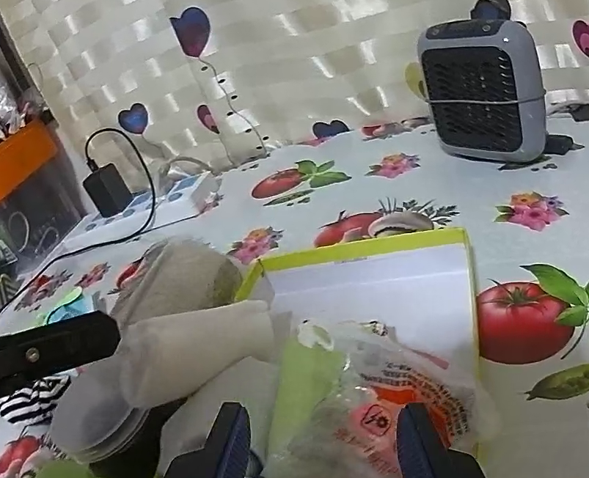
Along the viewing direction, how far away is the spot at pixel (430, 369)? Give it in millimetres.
161 millimetres

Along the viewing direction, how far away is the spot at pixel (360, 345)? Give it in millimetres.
180 millimetres

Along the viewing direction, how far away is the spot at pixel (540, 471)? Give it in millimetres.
158 millimetres

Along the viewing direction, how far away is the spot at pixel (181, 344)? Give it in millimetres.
200 millimetres

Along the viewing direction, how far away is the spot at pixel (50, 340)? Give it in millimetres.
144 millimetres

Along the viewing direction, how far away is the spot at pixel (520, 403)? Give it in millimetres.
191 millimetres

